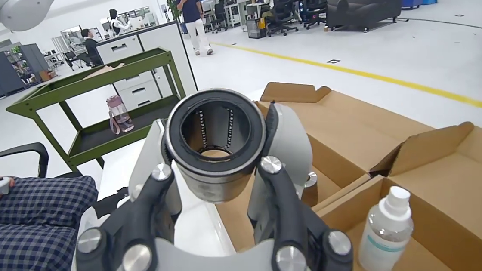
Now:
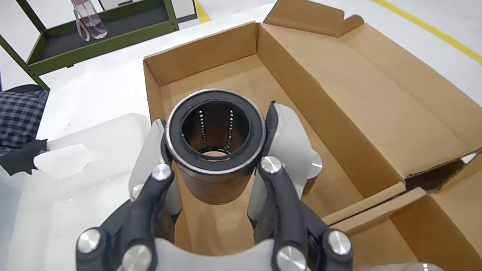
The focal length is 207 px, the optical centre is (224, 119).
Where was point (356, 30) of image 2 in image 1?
[327, 96]
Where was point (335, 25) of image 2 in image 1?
[311, 95]
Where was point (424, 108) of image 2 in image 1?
[387, 137]
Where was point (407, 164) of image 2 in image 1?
[368, 164]
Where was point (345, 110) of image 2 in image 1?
[323, 142]
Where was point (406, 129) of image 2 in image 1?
[368, 148]
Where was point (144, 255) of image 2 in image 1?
on the gripper
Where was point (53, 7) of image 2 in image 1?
[77, 113]
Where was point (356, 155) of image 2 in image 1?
[338, 169]
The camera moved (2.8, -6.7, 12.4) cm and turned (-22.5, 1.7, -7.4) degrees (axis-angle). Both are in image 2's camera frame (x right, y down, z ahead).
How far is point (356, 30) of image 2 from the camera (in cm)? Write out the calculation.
Same point in image 1: (327, 96)
Lens distortion: too large to triangulate
Estimated depth ~ 42.7 cm
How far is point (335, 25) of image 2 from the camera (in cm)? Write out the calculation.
Same point in image 1: (311, 95)
Lens distortion: too large to triangulate
Estimated depth ~ 41.1 cm
